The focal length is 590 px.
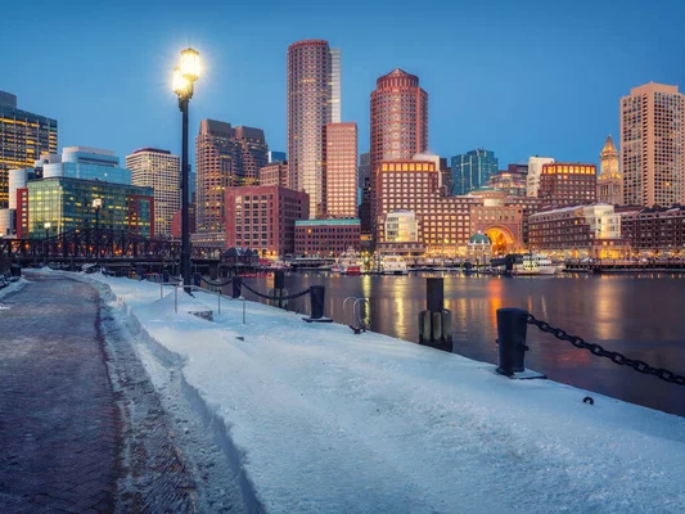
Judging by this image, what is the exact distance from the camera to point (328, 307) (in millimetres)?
49235

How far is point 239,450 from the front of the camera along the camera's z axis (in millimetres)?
5833

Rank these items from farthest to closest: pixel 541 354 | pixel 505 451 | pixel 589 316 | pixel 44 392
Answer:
1. pixel 589 316
2. pixel 541 354
3. pixel 44 392
4. pixel 505 451

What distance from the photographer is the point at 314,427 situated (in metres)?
6.70

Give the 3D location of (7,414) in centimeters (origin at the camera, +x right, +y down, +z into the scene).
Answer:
(-464, 218, 802)

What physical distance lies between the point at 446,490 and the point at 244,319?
14.5 metres

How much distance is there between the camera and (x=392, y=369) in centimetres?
1073

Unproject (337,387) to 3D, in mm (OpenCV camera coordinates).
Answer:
(-81, 1995, 8993)

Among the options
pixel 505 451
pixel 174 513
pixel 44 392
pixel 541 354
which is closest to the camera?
pixel 174 513

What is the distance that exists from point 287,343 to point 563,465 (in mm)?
8896

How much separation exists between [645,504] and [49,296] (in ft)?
106

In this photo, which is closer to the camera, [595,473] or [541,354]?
[595,473]

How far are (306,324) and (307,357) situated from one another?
23.8 feet

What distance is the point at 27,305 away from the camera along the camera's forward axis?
2558 cm

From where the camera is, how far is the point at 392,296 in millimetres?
68686

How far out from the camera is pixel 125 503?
531 centimetres

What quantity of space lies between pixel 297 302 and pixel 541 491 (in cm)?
5137

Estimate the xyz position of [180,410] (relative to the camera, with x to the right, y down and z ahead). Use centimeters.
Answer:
(-230, 218, 828)

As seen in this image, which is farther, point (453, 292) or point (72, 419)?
point (453, 292)

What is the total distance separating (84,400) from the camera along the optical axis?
8.91 meters

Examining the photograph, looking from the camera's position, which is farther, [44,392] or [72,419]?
[44,392]

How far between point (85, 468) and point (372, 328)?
27138mm

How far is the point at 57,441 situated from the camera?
6.92 metres
